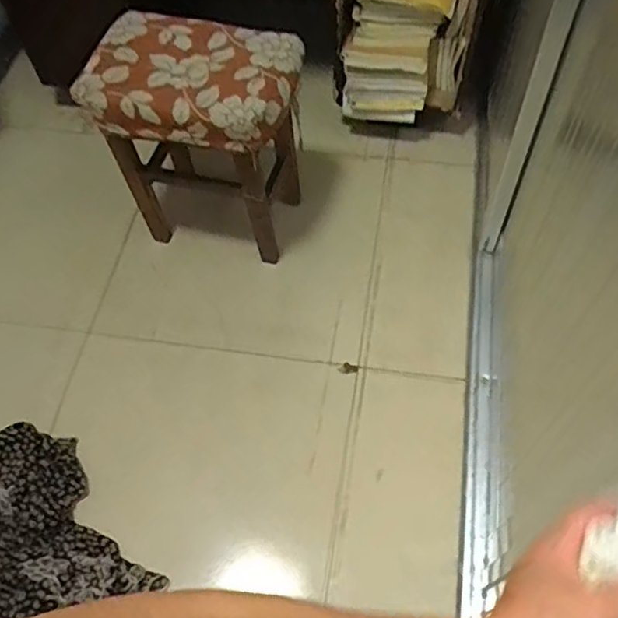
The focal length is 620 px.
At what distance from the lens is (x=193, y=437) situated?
1.21m

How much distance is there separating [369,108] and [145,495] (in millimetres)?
1034

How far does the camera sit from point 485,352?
4.224 feet

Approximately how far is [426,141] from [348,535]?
3.290 ft

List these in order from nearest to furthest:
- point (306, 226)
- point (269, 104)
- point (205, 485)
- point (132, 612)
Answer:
point (132, 612) → point (269, 104) → point (205, 485) → point (306, 226)

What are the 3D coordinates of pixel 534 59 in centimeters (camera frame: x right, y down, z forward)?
(36.1, -40.0, 99.3)

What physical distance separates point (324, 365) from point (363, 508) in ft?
0.99

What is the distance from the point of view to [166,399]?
1225 mm

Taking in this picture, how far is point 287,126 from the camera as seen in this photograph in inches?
52.49

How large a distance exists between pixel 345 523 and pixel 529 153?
765 mm

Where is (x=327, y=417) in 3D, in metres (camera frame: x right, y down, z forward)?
(0.037, 0.219, 1.243)

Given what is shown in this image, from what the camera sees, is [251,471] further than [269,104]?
Yes

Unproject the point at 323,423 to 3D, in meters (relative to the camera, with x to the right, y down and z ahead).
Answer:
(0.029, 0.230, 1.233)

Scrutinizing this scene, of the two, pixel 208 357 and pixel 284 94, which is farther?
pixel 208 357

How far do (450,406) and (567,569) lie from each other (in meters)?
0.90

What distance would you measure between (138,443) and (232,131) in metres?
0.61

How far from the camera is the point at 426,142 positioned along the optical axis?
1.61 meters

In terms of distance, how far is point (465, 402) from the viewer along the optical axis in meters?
1.22

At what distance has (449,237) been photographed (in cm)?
142.1

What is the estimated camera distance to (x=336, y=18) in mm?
1388

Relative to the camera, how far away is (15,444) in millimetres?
1174

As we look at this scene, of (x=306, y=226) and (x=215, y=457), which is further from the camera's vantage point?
(x=306, y=226)

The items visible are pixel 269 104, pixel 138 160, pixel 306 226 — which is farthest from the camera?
pixel 306 226
